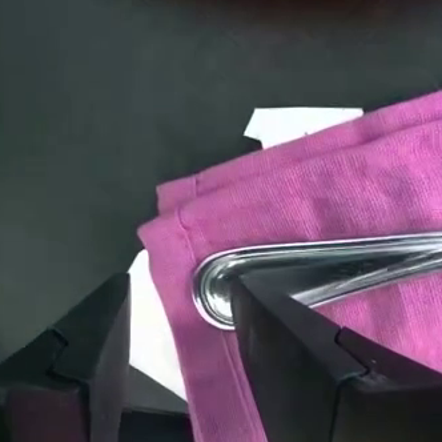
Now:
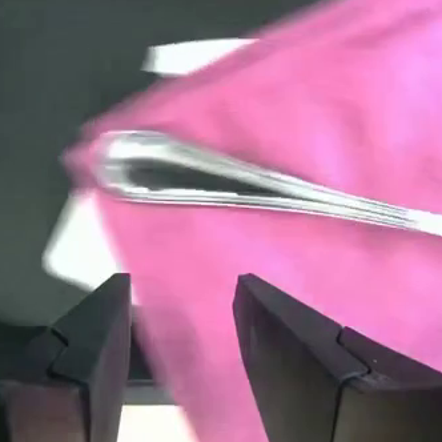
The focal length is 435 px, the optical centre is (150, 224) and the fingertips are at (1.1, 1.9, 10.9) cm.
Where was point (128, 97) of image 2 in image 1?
[222, 165]
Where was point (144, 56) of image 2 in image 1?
[249, 119]
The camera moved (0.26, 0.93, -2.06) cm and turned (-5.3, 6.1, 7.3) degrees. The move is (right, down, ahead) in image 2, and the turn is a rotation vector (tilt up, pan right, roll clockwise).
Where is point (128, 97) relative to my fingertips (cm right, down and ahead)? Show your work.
Match in image 1: (222, 165)
Lens distortion: too large to triangulate
Depth by eye ≈ 13.7 cm
Right of the camera = (x - centre x) · depth / focal length = (128 - 150) · 13.7 / 435 = -0.7 cm
Down from the camera = (y - centre y) · depth / focal length = (97 - 224) · 13.7 / 435 = -4.0 cm
Offset = (right, down, depth) - fingertips = (-0.7, -4.0, 13.7) - (1.1, 1.9, 10.9) = (-1.8, -5.9, 2.8) cm
Is that point where the fingertips would close? no
